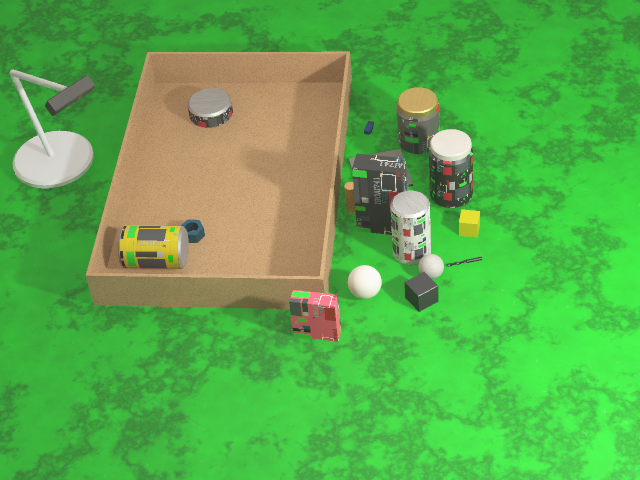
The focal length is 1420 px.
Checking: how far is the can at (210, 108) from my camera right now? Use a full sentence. The distance from the camera to the can at (210, 108) comes out to 2.72 metres.
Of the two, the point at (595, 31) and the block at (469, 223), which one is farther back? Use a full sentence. In terms of distance to the camera, between the point at (595, 31) and the block at (469, 223) the larger belongs to the point at (595, 31).
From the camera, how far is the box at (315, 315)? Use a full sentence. In this image, the depth of the box at (315, 315) is roughly 2.30 metres.
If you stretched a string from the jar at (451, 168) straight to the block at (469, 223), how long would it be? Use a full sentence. The actual distance between the jar at (451, 168) and the block at (469, 223) is close to 0.10 metres.
